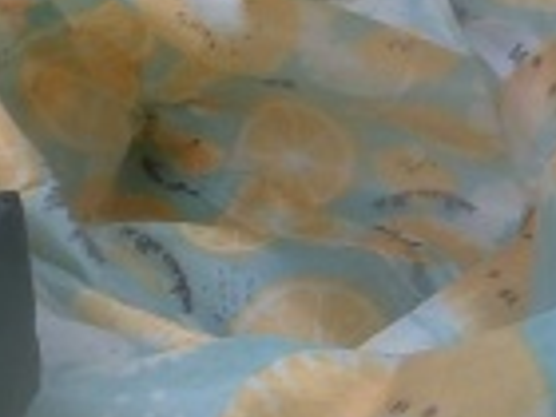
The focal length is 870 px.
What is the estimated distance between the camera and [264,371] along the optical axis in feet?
0.34

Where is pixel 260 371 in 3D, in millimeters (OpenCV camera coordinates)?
(-2, 19, 104)

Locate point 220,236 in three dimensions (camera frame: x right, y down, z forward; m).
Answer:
(-0.016, 0.008, 0.258)

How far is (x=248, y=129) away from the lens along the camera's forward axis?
0.848 feet

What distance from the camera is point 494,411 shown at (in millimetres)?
91

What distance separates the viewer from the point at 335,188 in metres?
0.26

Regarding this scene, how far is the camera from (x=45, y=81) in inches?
9.66

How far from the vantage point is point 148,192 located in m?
0.27

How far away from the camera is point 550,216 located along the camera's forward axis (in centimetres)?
11.2

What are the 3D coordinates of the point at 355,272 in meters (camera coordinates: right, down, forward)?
(0.023, 0.018, 0.248)

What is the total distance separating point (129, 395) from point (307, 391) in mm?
20

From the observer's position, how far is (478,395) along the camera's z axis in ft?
0.30

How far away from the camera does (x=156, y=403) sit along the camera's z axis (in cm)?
9.3
